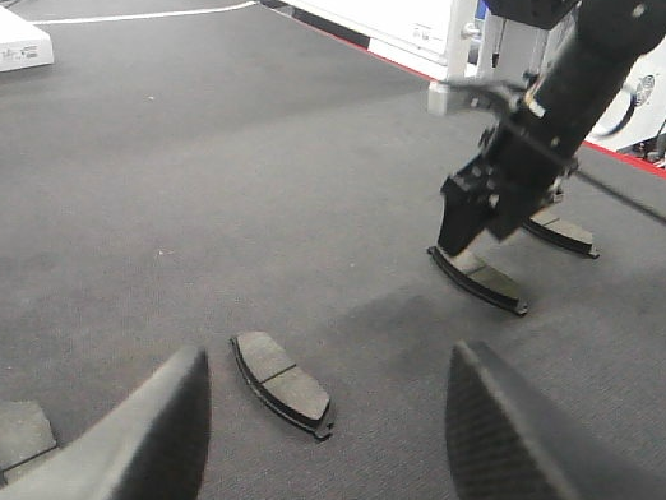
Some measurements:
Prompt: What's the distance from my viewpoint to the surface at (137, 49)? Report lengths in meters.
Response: Roughly 1.128 m.

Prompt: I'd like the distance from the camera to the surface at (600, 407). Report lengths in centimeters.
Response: It's about 46.5 cm away.

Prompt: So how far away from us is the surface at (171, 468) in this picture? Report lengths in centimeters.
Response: 9.8 cm or so.

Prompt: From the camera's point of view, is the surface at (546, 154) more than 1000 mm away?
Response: No.

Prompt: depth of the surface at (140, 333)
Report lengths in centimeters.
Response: It's roughly 49.6 cm from the lens.

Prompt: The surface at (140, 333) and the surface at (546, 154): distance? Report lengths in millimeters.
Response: 340 mm or so.

